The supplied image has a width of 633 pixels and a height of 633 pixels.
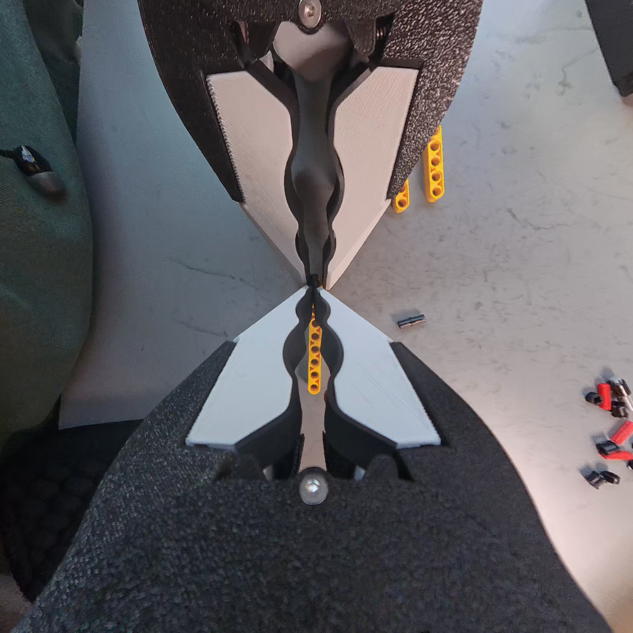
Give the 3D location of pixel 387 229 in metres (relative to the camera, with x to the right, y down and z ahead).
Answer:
(0.043, -0.052, 0.160)

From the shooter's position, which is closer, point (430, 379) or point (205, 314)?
point (430, 379)

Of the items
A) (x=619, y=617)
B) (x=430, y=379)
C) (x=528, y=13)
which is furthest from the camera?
(x=619, y=617)

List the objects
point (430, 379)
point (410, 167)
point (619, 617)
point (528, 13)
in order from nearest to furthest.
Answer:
1. point (430, 379)
2. point (410, 167)
3. point (528, 13)
4. point (619, 617)

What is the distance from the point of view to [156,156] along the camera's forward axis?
160 mm

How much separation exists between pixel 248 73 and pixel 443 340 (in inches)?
6.25

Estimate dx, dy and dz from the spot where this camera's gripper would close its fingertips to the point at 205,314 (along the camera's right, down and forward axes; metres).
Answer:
(-0.071, 0.013, 0.017)

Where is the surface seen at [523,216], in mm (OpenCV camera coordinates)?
(122, -59, 157)

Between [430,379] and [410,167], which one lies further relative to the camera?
[410,167]

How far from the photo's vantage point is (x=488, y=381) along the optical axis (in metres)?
0.168

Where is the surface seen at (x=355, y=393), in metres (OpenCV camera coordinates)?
(0.011, 0.022, 0.076)

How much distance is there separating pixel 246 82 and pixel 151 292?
13.3cm

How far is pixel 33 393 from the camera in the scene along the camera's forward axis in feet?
0.510

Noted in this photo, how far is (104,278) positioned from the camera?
0.169 m

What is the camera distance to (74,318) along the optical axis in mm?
154

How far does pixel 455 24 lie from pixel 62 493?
0.285m

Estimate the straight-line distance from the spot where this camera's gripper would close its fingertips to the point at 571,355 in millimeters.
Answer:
163

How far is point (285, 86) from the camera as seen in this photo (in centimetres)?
9.3

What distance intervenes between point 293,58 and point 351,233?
6.6cm

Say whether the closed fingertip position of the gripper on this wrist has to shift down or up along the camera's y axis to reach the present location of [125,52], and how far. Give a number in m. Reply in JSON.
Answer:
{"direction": "up", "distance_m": 0.138}

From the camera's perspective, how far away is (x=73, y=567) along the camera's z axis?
45 mm

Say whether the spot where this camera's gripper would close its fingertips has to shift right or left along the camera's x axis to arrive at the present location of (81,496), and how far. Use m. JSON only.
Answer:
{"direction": "left", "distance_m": 0.144}

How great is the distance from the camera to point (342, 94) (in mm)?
84

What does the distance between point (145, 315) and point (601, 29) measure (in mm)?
304

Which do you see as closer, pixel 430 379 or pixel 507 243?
pixel 430 379

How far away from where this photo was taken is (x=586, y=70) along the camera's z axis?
0.147 meters

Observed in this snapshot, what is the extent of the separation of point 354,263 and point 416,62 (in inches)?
3.75
